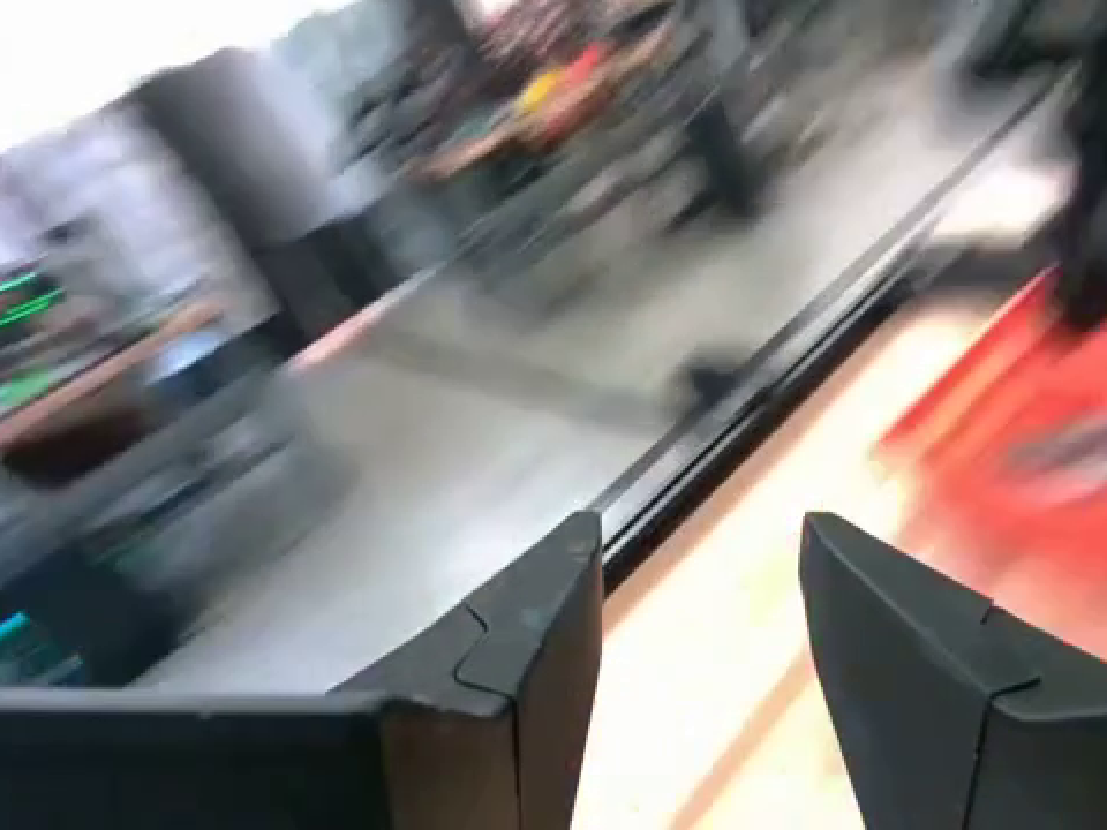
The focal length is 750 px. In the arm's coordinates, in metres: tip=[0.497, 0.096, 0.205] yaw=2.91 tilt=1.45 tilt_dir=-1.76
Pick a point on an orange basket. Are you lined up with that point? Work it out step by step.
Orange basket: at (1041, 393)
Spot straight below the gripper: below the image
Gap right in the image ≈ 0.155 m
Gap up in the image ≈ 0.290 m
Image right, in the arm's axes = (cos(yaw), sin(yaw)) = (cos(2.91), sin(2.91)) = (-0.973, 0.230)
Image up, in the arm's axes = (-sin(yaw), cos(yaw)) = (-0.230, -0.973)
Move = gap right * image right + gap up * image up = 0.155 * (-0.973, 0.230) + 0.290 * (-0.230, -0.973) = (-0.218, -0.247) m
New position = tip + move = (0.497, 0.096) + (-0.218, -0.247) = (0.279, -0.151) m
Length of the move = sqrt((-0.218)^2 + (-0.247)^2) = 0.329 m
Lined up (within 0.02 m)? 0.329 >= 0.02, so no
